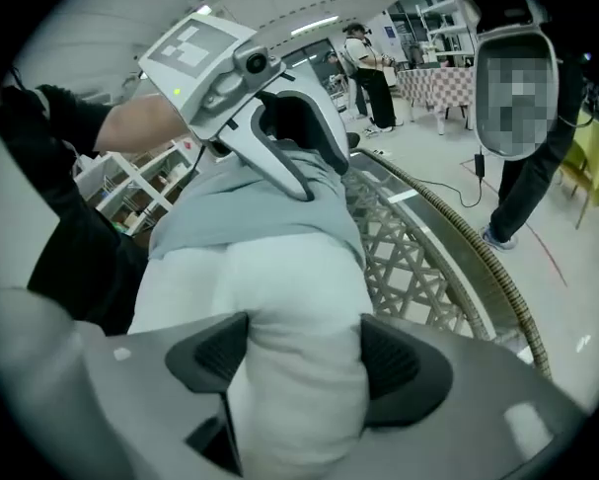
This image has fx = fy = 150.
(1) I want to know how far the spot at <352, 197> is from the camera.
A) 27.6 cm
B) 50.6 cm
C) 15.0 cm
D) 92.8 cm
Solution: A)
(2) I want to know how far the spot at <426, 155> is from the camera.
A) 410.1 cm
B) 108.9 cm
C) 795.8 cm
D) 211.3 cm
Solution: B)
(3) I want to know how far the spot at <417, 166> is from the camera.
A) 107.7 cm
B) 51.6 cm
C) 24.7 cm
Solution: A)
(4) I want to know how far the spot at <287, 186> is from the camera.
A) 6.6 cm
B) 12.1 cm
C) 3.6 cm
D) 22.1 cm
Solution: B)
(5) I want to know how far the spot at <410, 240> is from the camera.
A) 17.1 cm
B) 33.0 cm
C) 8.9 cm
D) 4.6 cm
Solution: A)
